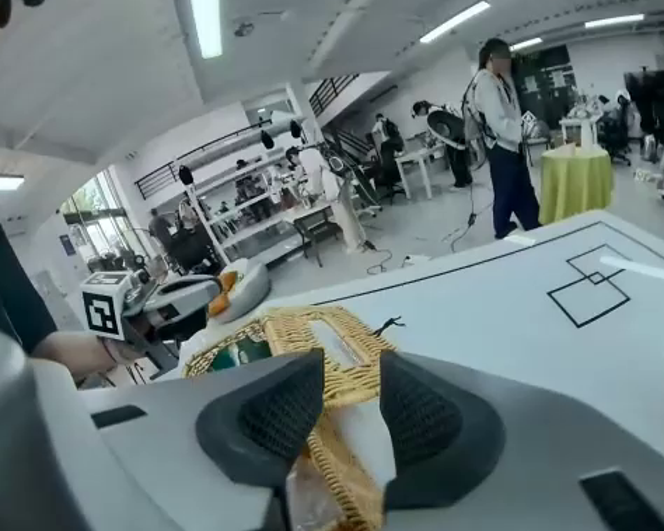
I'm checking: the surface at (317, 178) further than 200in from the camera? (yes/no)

no

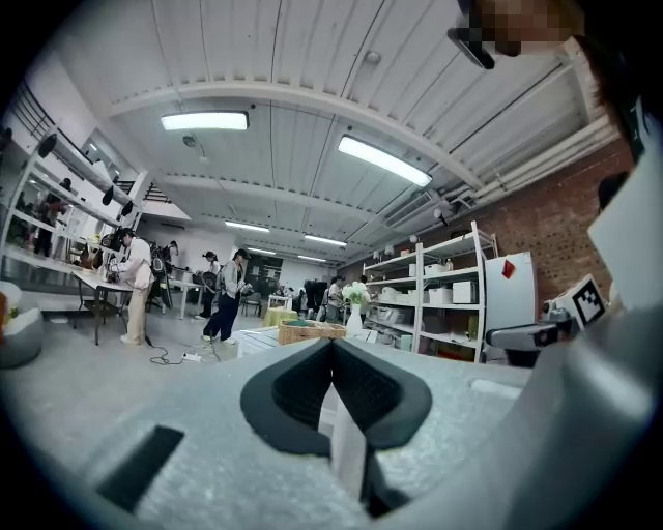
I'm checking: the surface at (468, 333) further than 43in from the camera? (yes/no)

yes

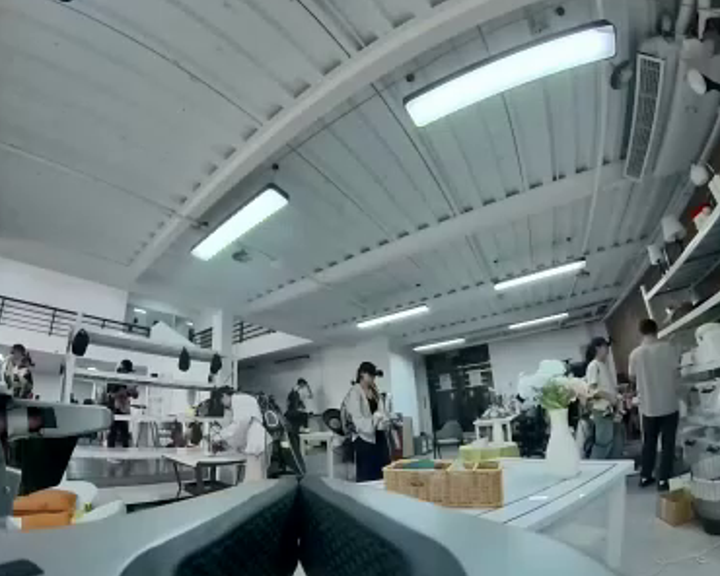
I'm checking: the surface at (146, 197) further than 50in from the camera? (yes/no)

yes

